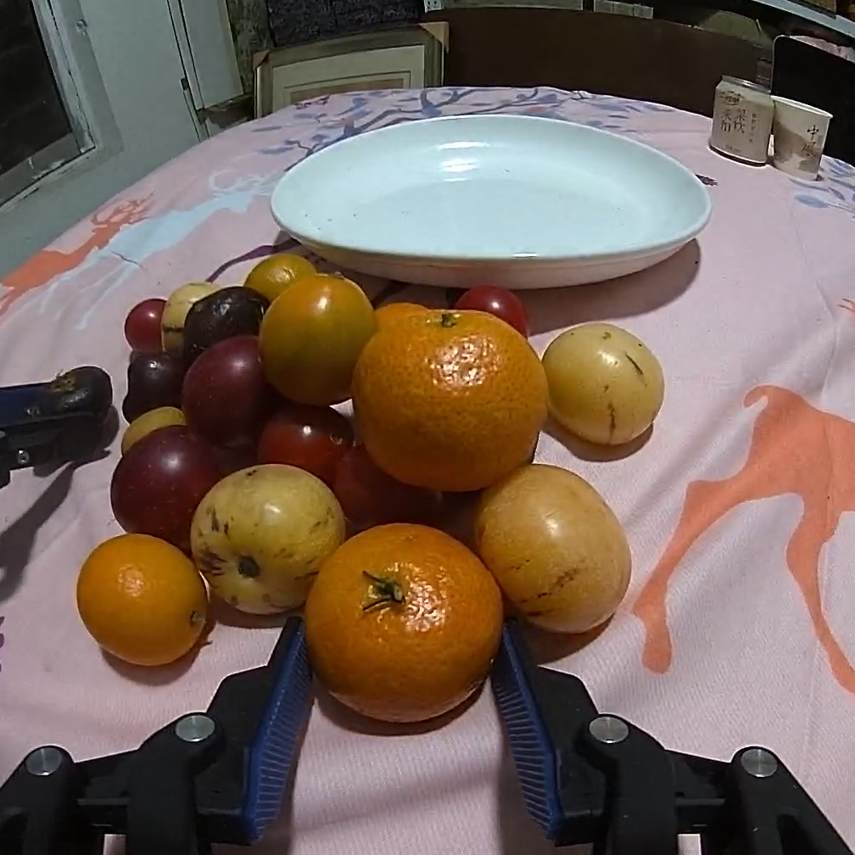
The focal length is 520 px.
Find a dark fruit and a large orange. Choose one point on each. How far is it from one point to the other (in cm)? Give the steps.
Dark fruit: pixel (229, 396), depth ≈ 15.6 cm
Large orange: pixel (403, 607), depth ≈ 10.1 cm
Gap across the image ≈ 7.6 cm
Depth gap = 15.6 - 10.1 = 5.5 cm
Total distance = √(gap across the image² + depth gap²) = √(7.6² + 5.5²) = 9.4 cm
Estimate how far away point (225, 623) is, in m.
0.139
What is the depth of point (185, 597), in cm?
12.5
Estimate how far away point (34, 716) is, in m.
0.119
